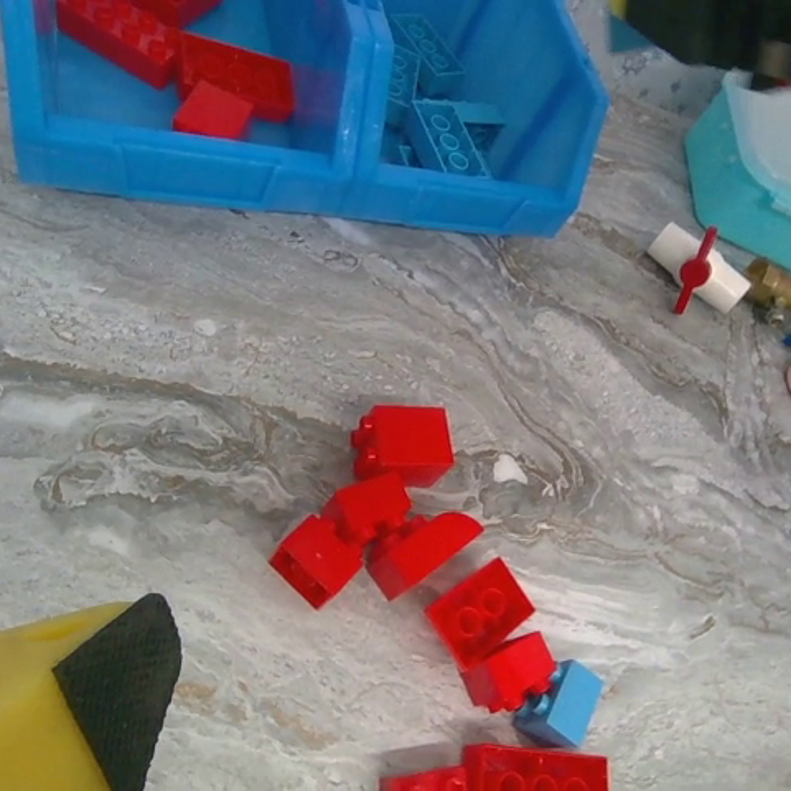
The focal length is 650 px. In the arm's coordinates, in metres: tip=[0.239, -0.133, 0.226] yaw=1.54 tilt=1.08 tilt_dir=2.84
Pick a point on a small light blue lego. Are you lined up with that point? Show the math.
Small light blue lego: pixel (561, 704)
Where the gripper would land, going straight down: (251, 746)
Gap right in the image ≈ 0.125 m
Gap up in the image ≈ 0.019 m
Image right, in the arm's axes = (cos(yaw), sin(yaw)) = (cos(1.54), sin(1.54)) = (0.031, 1.000)
Image up, in the arm's axes = (-sin(yaw), cos(yaw)) = (-1.000, 0.031)
Move = gap right * image right + gap up * image up = 0.125 * (0.031, 1.000) + 0.019 * (-1.000, 0.031) = (-0.015, 0.126) m
New position = tip + move = (0.239, -0.133) + (-0.015, 0.126) = (0.224, -0.007) m
Distance to move = sqrt((-0.015)^2 + 0.126^2) = 0.127 m
Lined up (within 0.02 m)? 0.127 >= 0.02, so no
